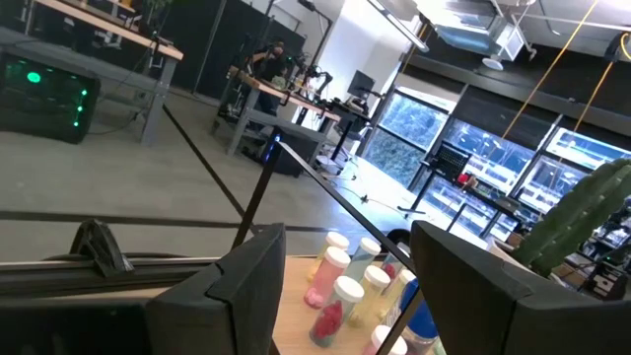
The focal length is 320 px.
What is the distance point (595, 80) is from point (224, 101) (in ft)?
14.68

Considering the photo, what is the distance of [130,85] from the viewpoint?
2490 millimetres

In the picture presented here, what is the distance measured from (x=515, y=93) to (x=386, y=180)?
2125 mm

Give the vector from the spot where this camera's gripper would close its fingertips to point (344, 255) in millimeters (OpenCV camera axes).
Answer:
(16, 57, 216)

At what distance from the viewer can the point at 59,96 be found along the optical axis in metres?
2.15

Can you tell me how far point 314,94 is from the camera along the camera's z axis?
3.76 meters

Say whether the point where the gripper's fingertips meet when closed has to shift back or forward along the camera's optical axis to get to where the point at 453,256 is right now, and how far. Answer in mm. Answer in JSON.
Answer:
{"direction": "back", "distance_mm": 31}

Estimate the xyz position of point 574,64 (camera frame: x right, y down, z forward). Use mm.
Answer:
(3262, -1482, 4029)

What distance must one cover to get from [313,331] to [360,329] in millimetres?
67

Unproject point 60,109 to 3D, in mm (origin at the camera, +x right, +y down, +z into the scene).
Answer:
(-1782, -490, 2183)

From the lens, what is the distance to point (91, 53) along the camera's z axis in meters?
2.41

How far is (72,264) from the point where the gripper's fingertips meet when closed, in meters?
0.29

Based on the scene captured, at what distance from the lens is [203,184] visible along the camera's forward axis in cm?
256.8

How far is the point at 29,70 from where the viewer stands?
2020 millimetres

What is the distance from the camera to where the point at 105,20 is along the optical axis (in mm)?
2202

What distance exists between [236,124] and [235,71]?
1.913 ft

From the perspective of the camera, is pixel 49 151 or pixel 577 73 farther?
pixel 577 73

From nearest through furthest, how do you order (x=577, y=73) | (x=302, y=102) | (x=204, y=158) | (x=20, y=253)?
1. (x=20, y=253)
2. (x=204, y=158)
3. (x=302, y=102)
4. (x=577, y=73)

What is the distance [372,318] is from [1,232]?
1.69 metres

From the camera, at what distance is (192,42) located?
4.05 metres

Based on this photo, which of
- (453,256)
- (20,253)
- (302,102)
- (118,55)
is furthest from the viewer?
(302,102)

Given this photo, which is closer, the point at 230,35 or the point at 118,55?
the point at 118,55

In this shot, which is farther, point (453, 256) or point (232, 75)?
point (232, 75)

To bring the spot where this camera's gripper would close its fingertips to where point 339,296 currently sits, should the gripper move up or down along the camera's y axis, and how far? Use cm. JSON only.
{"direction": "down", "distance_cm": 8.0}

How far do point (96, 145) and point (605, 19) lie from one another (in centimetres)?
509.1

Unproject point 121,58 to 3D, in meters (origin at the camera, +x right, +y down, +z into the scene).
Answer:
(-1.573, -0.977, 2.530)

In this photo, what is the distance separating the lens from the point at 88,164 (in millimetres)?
2095
